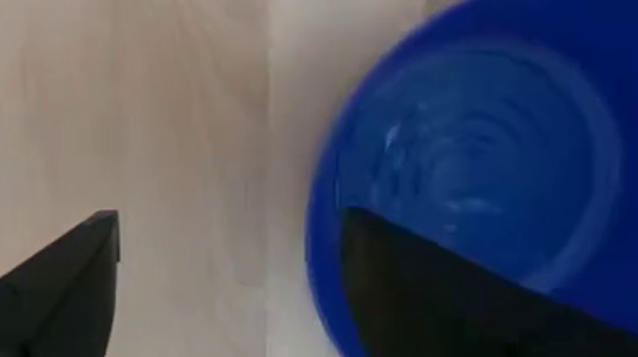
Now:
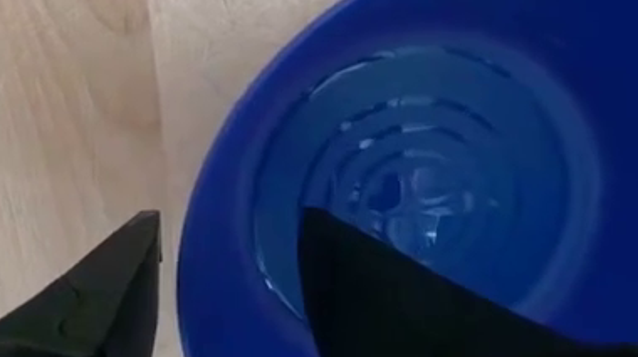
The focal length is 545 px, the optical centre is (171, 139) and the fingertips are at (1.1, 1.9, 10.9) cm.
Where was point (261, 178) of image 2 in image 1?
[340, 158]
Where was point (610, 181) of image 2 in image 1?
[628, 169]
